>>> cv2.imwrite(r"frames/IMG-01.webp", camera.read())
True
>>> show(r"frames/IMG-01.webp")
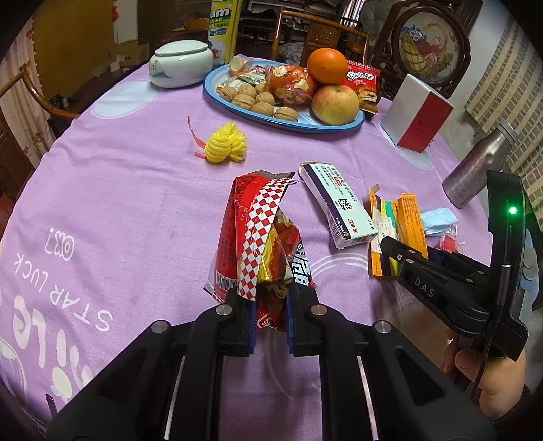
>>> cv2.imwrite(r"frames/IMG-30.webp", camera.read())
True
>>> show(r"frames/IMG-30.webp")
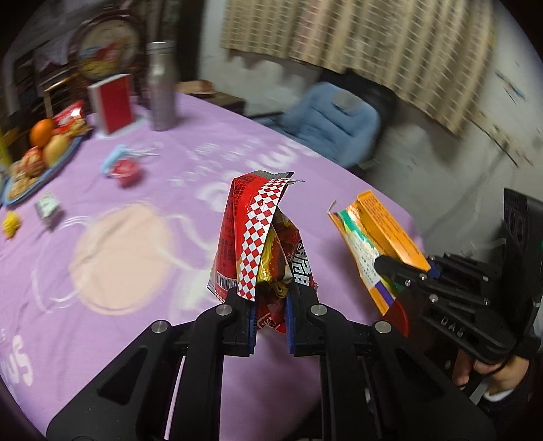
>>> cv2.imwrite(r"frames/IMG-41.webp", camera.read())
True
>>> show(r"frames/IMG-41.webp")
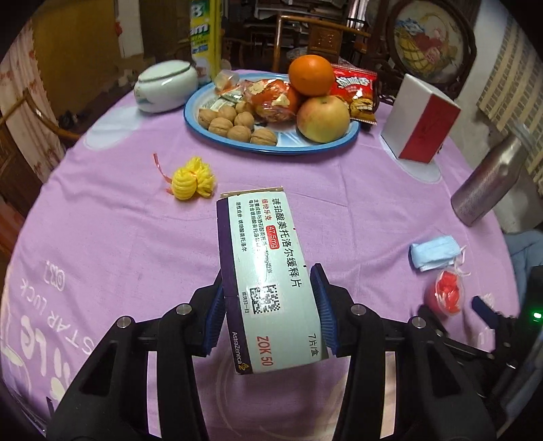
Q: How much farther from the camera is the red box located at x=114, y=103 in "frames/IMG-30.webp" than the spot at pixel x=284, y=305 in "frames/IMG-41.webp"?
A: 0.248 meters
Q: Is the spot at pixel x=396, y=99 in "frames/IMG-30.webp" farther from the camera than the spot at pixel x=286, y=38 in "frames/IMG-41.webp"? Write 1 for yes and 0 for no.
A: 0
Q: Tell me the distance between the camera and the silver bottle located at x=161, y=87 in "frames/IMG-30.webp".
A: About 0.329 meters
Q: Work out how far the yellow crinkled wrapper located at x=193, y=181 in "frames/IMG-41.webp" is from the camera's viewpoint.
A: About 0.208 meters
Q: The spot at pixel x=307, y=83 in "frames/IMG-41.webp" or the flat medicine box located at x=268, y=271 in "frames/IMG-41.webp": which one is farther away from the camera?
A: The spot at pixel x=307, y=83 in "frames/IMG-41.webp"
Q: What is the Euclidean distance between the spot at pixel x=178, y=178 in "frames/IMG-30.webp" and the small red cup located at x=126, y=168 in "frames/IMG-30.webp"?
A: About 0.090 meters
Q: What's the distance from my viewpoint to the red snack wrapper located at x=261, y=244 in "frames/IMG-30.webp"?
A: About 0.087 meters
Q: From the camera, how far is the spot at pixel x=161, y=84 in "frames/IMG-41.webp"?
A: About 0.284 meters
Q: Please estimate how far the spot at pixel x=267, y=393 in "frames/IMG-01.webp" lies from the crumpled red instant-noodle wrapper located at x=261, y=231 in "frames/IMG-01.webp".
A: About 0.134 meters
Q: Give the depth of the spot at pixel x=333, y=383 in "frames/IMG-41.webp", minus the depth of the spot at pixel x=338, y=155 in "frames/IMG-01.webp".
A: -0.149 meters
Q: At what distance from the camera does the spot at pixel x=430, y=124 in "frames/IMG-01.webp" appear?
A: About 0.292 meters
